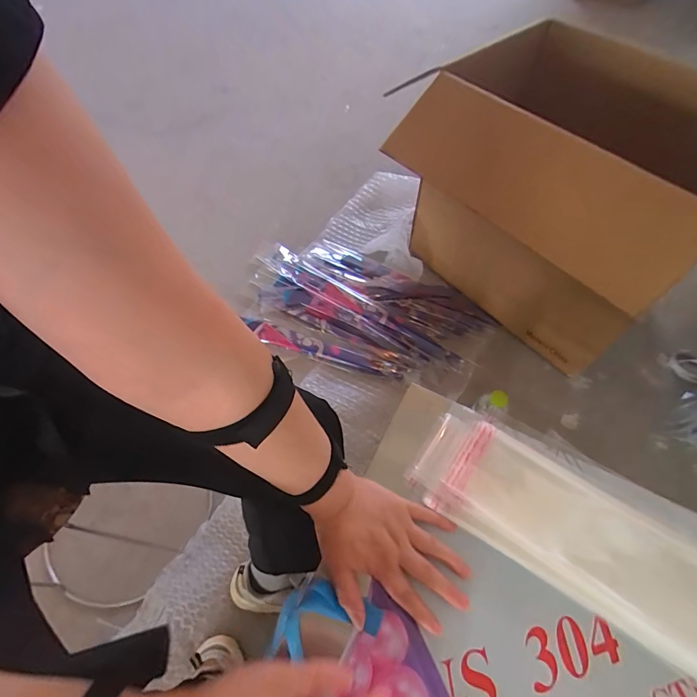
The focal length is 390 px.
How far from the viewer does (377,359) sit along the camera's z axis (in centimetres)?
102.1

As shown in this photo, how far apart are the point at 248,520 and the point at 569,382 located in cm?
84.3

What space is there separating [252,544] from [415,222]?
860mm

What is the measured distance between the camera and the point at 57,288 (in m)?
0.17

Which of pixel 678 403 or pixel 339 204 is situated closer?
pixel 678 403

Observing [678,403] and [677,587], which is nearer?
[677,587]

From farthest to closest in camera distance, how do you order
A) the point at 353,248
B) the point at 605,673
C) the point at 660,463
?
the point at 353,248 → the point at 660,463 → the point at 605,673

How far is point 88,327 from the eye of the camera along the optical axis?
0.618 ft

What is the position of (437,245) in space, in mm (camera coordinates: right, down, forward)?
(238, -275, 1049)

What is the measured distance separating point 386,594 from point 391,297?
828 millimetres

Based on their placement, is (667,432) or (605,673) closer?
(605,673)

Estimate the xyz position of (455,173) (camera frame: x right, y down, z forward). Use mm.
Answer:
(337, -552, 1240)

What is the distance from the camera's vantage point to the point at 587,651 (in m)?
0.37

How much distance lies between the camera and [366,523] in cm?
39.7

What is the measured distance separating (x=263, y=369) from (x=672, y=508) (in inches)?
18.30

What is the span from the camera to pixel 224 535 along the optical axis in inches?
32.56

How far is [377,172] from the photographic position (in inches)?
54.24

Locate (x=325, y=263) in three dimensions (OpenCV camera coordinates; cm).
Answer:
(-6.9, -25.8, 118.7)

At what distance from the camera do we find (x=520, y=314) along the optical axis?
1.00 metres

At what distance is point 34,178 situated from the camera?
0.498 feet

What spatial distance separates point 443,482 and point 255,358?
10.94 inches

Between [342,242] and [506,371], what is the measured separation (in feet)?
2.04

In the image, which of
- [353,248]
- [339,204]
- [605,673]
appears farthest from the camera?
[339,204]
